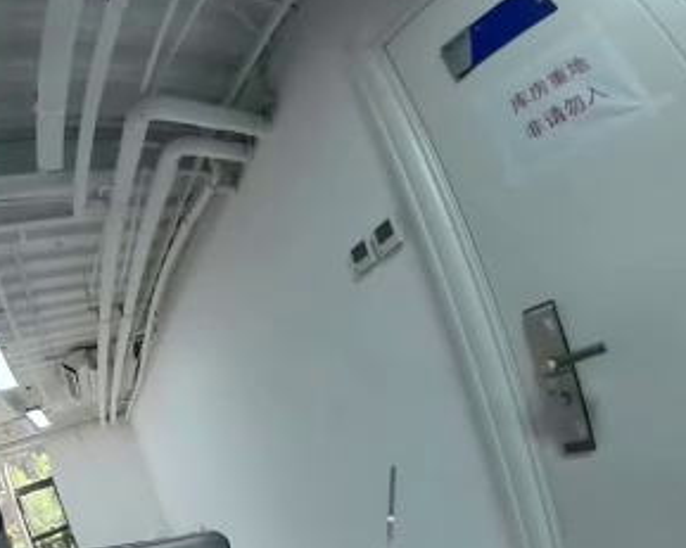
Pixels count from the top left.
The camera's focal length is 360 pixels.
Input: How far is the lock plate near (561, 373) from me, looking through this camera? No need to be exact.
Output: 0.65 meters
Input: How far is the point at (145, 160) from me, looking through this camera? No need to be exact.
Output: 1.51 meters
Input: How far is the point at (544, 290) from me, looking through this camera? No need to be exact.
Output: 0.70 meters
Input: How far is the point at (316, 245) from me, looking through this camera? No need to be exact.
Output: 1.29 meters
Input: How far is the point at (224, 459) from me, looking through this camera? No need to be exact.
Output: 2.12 meters
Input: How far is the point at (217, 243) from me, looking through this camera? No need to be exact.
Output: 1.95 meters
